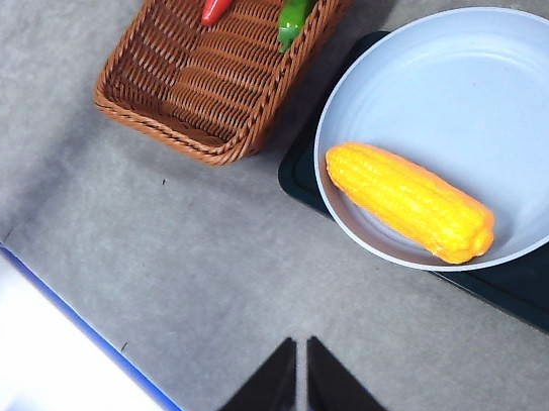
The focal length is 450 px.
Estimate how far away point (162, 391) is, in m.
0.38
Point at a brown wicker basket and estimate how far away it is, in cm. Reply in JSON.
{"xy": [202, 88], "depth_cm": 45.5}
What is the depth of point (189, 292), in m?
0.40
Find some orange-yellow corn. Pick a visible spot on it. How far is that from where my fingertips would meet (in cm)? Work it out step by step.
Where the fingertips would meet: at (302, 350), depth ≈ 12.3 cm
Orange-yellow corn: at (404, 194), depth ≈ 30.1 cm
Ahead = object depth − fingertip depth = 30.1 − 12.3 = 17.8 cm
Right of the fingertips ≈ 6.9 cm
Down from the fingertips ≈ -6.0 cm
Total distance = √(ahead² + right² + down²) = √(17.8² + 6.9² + (-6.0)²) = 20.0 cm
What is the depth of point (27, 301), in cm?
47.0
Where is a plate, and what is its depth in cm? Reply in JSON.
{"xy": [489, 96], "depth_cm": 34.3}
